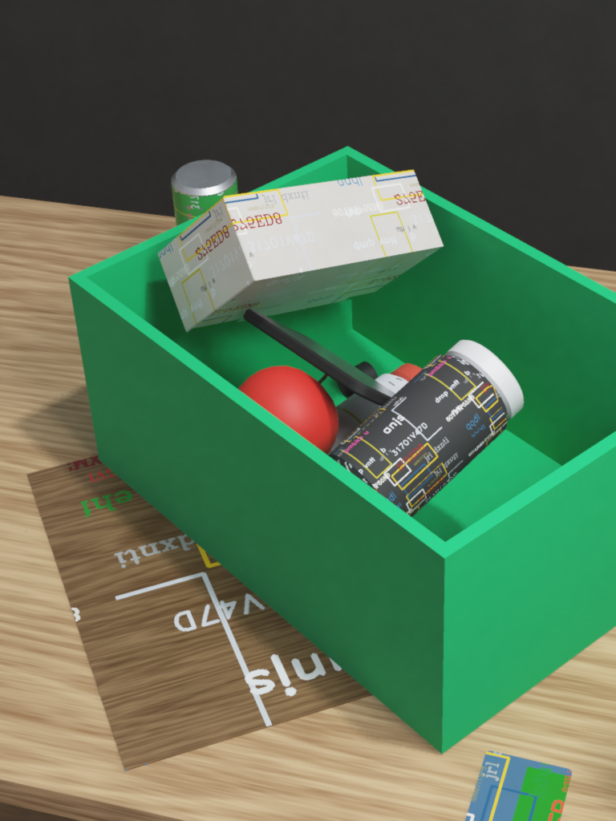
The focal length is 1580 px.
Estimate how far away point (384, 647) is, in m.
0.980
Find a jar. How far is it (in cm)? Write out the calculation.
Pixel: (433, 426)
Edges: (370, 486), (501, 362)
Apparent span = sqrt((501 - 370)**2 + (486 - 362)**2) = 180 px
Actual span ~ 11.7 cm
Depth = focal length * actual span / apparent span = 1580 * 11.7 / 180 = 102.7 cm
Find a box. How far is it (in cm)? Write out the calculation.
Pixel: (297, 248)
Edges: (165, 272), (431, 218)
Apparent span = sqrt((431 - 165)**2 + (272 - 218)**2) = 271 px
Actual span ~ 19.6 cm
Depth = focal length * actual span / apparent span = 1580 * 19.6 / 271 = 114.3 cm
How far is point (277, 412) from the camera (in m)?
1.025
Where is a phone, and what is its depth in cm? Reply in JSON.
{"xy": [322, 358], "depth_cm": 103.6}
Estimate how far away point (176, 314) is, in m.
1.183
